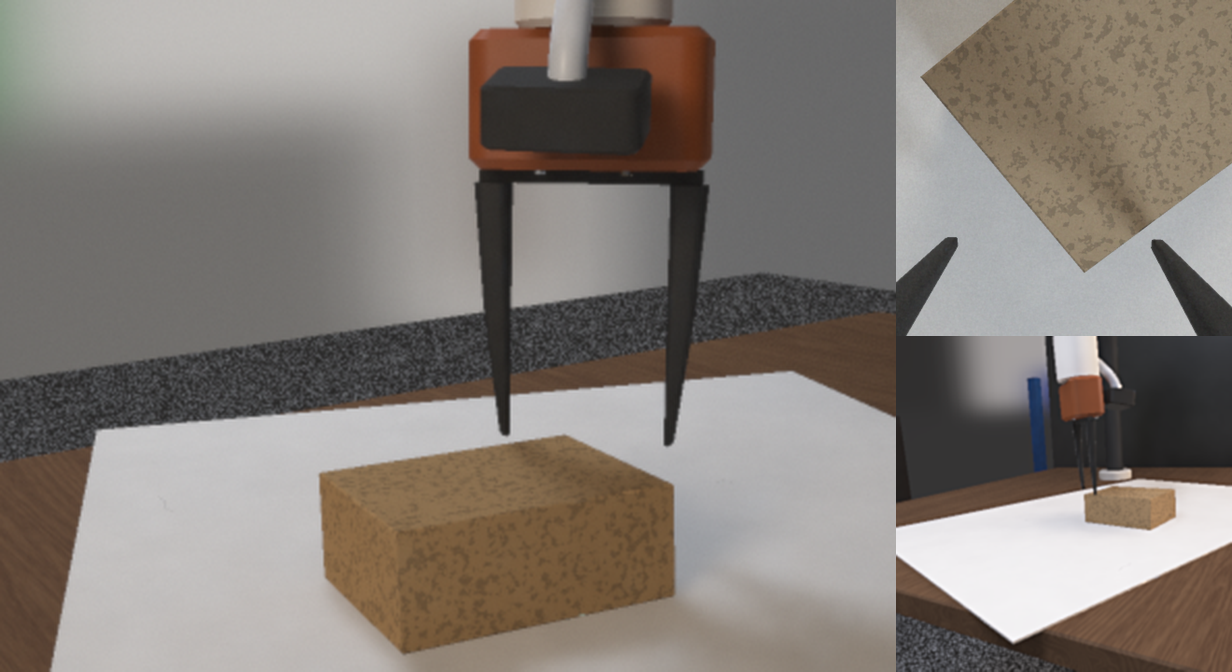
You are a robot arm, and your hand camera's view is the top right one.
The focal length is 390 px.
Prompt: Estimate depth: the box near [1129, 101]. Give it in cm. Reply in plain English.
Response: The estimated depth of the box near [1129, 101] from the camera is 12.3 centimeters.

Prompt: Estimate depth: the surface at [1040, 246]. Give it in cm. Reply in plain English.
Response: The estimated depth of the surface at [1040, 246] from the camera is 17.8 centimeters.

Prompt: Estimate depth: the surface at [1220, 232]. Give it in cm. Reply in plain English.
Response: The estimated depth of the surface at [1220, 232] from the camera is 18.1 centimeters.

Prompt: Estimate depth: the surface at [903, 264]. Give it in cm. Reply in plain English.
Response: The estimated depth of the surface at [903, 264] from the camera is 17.7 centimeters.

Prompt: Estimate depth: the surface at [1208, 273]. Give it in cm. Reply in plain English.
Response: The estimated depth of the surface at [1208, 273] from the camera is 18.4 centimeters.

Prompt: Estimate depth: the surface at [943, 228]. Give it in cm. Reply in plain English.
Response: The estimated depth of the surface at [943, 228] from the camera is 17.4 centimeters.

